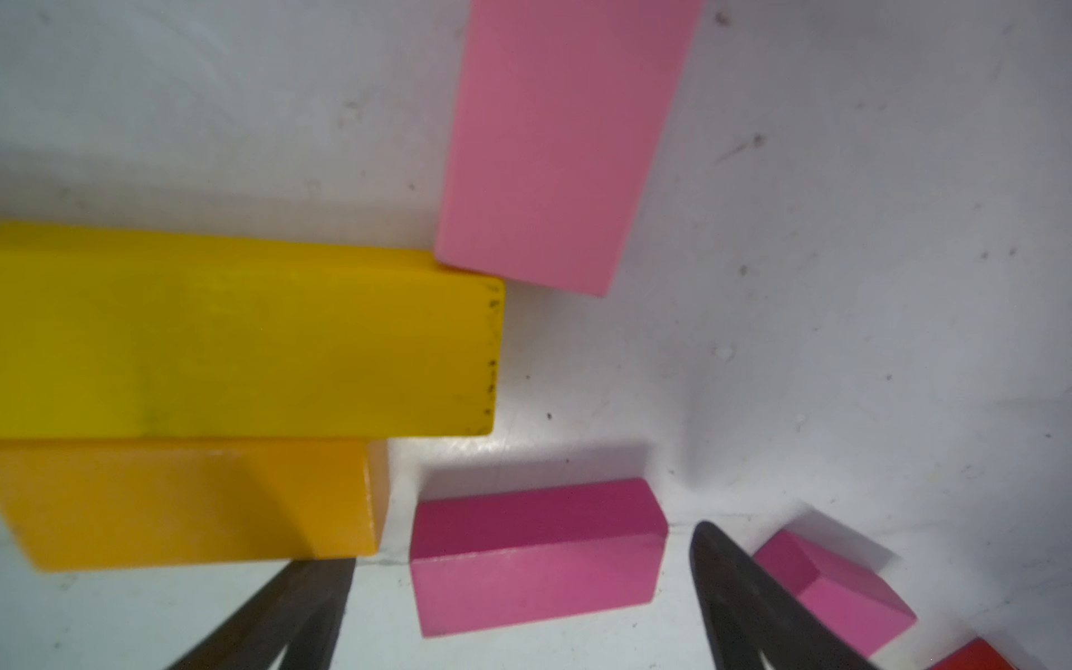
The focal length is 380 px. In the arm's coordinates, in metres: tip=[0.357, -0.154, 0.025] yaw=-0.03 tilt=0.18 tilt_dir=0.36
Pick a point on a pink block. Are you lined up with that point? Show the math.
Pink block: pixel (522, 556)
Going straight down, the gripper lands at: (527, 542)
Error right in the image ≈ -0.002 m
Error up in the image ≈ 0.007 m (measured in the arm's xy plane; from this camera angle, the point appears below the landing spot)
Image right, in the arm's axes = (cos(yaw), sin(yaw)) = (cos(-0.03), sin(-0.03)) = (1.000, -0.030)
Image up, in the arm's axes = (-sin(yaw), cos(yaw)) = (0.030, 1.000)
Move = error right × image right + error up × image up = -0.002 × (1.000, -0.030) + 0.007 × (0.030, 1.000) = (-0.002, 0.007) m
Target = tip + move = (0.357, -0.154) + (-0.002, 0.007) = (0.355, -0.147) m
Distance to move = √((-0.002)² + 0.007²) = 0.007 m
Lined up (within 0.02 m)? 0.007 < 0.02, so yes
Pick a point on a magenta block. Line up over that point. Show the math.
Magenta block: pixel (839, 589)
Going straight down, the gripper lands at: (527, 542)
Error right in the image ≈ 0.090 m
Error up in the image ≈ -0.024 m
Image right, in the arm's axes = (cos(yaw), sin(yaw)) = (cos(-0.03), sin(-0.03)) = (1.000, -0.030)
Image up, in the arm's axes = (-sin(yaw), cos(yaw)) = (0.030, 1.000)
Move = error right × image right + error up × image up = 0.090 × (1.000, -0.030) + (-0.024) × (0.030, 1.000) = (0.089, -0.027) m
Target = tip + move = (0.357, -0.154) + (0.089, -0.027) = (0.446, -0.181) m
Distance to move = √(0.089² + (-0.027)²) = 0.093 m
Lined up to begin with (within 0.02 m)? 0.093 ≥ 0.02, so no
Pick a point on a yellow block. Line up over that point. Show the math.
Yellow block: pixel (106, 503)
Going straight down, the gripper lands at: (527, 542)
Error right in the image ≈ -0.073 m
Error up in the image ≈ 0.034 m
Image right, in the arm's axes = (cos(yaw), sin(yaw)) = (cos(-0.03), sin(-0.03)) = (1.000, -0.030)
Image up, in the arm's axes = (-sin(yaw), cos(yaw)) = (0.030, 1.000)
Move = error right × image right + error up × image up = -0.073 × (1.000, -0.030) + 0.034 × (0.030, 1.000) = (-0.072, 0.036) m
Target = tip + move = (0.357, -0.154) + (-0.072, 0.036) = (0.285, -0.118) m
Distance to move = √((-0.072)² + 0.036²) = 0.080 m
Lined up to begin with (within 0.02 m)? 0.080 ≥ 0.02, so no
